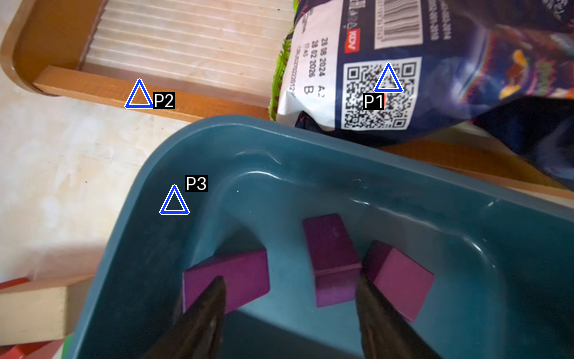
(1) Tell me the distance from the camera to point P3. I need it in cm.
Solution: 11.9cm
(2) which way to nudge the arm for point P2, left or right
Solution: left
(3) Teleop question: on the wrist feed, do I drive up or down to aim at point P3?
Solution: up
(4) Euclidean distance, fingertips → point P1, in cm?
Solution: 10.1cm
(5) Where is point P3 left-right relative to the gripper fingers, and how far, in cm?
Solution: left by 6.9cm
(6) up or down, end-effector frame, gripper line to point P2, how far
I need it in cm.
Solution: up by 7.0cm
